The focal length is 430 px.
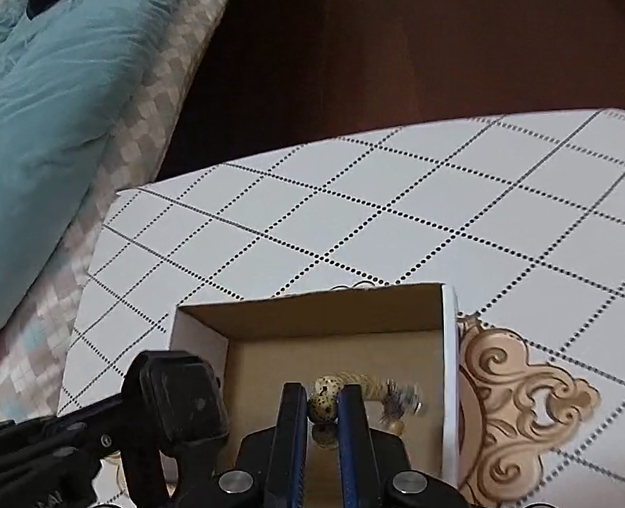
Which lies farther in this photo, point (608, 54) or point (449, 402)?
point (608, 54)

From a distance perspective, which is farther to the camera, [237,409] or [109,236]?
[109,236]

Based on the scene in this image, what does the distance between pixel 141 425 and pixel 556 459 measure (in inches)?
8.97

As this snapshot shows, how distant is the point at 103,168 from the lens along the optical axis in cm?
50.9

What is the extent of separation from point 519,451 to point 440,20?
121.6cm

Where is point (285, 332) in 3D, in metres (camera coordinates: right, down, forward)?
(-0.019, 0.055, 0.299)

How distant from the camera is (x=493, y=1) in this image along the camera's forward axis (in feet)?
3.514

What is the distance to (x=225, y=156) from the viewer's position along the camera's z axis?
1.118 m

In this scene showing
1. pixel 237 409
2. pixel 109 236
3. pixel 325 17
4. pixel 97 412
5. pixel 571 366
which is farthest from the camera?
pixel 325 17

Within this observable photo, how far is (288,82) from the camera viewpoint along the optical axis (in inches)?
46.23

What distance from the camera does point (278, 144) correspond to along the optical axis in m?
1.064

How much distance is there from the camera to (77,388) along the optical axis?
0.368m

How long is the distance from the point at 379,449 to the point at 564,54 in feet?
3.806

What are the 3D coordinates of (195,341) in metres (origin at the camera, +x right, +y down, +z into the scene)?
(-0.081, 0.059, 0.287)

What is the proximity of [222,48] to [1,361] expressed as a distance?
1344 mm

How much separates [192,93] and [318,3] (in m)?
0.542

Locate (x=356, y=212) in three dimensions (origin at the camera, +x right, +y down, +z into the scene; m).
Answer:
(0.035, -0.033, 0.343)

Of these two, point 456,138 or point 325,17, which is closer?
point 456,138

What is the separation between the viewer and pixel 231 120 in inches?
46.46

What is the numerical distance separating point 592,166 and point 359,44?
3.375ft

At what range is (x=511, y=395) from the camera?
238 mm

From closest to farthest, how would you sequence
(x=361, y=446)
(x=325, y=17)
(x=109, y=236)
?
(x=361, y=446), (x=109, y=236), (x=325, y=17)

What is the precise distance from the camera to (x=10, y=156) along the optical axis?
1.287ft
